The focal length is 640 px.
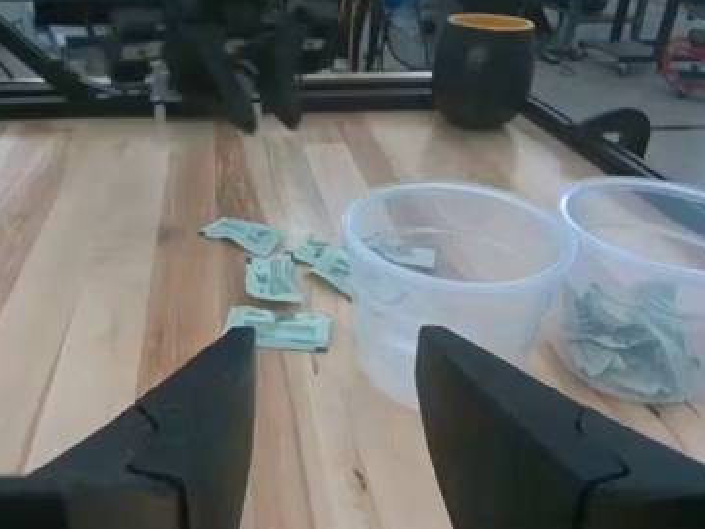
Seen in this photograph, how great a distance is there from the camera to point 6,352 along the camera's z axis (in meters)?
0.333

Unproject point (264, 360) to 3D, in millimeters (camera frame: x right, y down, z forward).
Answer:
(-49, 52, 345)

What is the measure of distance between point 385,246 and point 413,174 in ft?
0.855

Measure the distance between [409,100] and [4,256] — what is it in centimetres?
49.6

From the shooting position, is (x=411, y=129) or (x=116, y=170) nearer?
(x=116, y=170)

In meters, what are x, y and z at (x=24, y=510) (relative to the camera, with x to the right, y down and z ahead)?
(-0.019, 0.014, 0.034)

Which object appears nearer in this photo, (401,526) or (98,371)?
(401,526)

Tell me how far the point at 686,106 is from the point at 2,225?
4.025 metres

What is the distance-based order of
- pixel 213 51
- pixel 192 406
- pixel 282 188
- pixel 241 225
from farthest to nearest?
pixel 282 188 → pixel 241 225 → pixel 213 51 → pixel 192 406

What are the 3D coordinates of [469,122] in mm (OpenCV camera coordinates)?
(122, -152, 693)

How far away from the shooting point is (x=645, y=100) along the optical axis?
12.179 feet

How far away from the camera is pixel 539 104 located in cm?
74.4

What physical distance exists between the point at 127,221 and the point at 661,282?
0.356m

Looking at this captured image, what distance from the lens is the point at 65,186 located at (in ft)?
1.694

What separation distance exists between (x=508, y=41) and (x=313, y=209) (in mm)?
286

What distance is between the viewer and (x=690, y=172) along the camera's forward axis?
3082mm

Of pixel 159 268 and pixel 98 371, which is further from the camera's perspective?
pixel 159 268

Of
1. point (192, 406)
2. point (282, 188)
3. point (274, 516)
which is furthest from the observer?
point (282, 188)

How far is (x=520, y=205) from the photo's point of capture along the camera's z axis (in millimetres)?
327

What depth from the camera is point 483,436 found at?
83 mm

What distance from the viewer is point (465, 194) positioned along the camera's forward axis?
1.123 feet

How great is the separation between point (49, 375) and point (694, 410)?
328 mm

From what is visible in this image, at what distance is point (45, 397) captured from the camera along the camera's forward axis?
30.7cm
